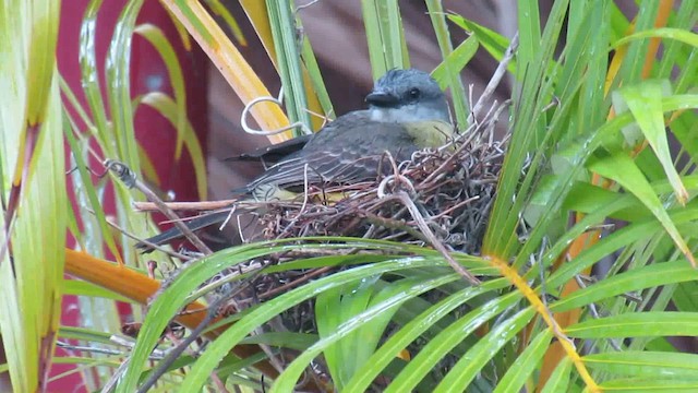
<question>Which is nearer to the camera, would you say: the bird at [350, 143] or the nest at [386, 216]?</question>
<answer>The nest.</answer>
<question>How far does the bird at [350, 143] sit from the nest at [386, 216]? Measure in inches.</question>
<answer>Around 6.3 inches.</answer>
